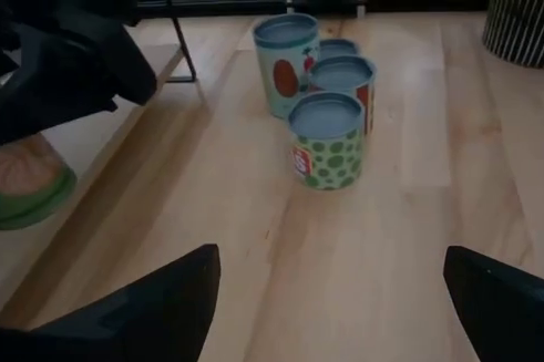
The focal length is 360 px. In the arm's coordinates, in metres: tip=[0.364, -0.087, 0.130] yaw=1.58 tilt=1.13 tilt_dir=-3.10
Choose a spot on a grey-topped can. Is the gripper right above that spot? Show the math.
Grey-topped can: pixel (342, 73)
Where the gripper would land: below the image
Offset right in the image ≈ 0.018 m
Offset up in the image ≈ 0.266 m
Image right, in the arm's axes = (cos(yaw), sin(yaw)) = (cos(1.58), sin(1.58)) = (-0.009, 1.000)
Image up, in the arm's axes = (-sin(yaw), cos(yaw)) = (-1.000, -0.009)
Move = offset right × image right + offset up × image up = 0.018 × (-0.009, 1.000) + 0.266 × (-1.000, -0.009) = (-0.266, 0.016) m
New position = tip + move = (0.364, -0.087) + (-0.266, 0.016) = (0.098, -0.071) m
Distance to move = √((-0.266)² + 0.016²) = 0.266 m
Lined up (within 0.02 m)? 0.266 ≥ 0.02, so no
